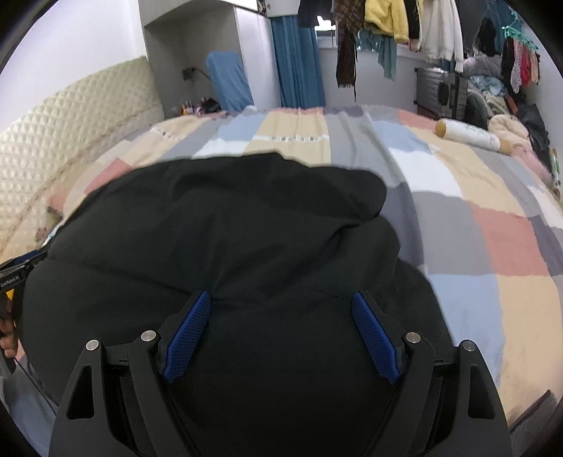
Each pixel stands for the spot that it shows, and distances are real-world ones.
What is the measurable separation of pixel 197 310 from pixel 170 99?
4.780ft

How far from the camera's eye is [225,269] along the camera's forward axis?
5.12 inches

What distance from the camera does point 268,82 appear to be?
1459mm

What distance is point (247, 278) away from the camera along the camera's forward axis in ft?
0.416

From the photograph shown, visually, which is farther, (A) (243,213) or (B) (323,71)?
(B) (323,71)

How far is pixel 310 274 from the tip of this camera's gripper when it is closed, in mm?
22

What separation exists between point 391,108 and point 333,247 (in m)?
0.839

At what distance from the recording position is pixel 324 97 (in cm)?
175.6

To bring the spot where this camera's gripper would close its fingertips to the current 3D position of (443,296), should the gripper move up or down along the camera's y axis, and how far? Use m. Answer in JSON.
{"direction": "down", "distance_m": 0.035}

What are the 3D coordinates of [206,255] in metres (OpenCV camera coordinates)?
(-0.049, 0.014, 0.138)

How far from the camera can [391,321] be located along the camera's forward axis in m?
0.081

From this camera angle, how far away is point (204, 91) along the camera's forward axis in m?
1.217

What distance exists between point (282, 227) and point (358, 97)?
2177 mm

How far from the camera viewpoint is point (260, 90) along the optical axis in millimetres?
1361

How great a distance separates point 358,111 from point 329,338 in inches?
30.08

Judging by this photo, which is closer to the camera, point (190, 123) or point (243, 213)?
point (243, 213)

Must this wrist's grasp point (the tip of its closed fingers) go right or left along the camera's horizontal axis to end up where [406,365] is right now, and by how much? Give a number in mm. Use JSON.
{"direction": "right", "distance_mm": 44}

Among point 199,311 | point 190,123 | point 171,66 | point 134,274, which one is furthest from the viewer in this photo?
point 171,66

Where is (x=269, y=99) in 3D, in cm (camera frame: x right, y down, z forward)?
(-8.5, -111.5, 153.5)

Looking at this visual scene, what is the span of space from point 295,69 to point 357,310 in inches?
83.19

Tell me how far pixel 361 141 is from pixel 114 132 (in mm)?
1057

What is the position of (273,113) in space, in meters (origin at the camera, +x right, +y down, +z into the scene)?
(-0.024, -0.453, 0.719)

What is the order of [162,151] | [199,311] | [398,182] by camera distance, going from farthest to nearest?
[162,151]
[398,182]
[199,311]

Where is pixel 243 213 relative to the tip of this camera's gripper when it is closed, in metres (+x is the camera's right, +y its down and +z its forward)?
(-0.027, -0.051, 0.026)

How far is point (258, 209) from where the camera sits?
0.159 metres

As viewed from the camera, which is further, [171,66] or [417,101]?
[417,101]

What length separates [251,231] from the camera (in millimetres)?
145
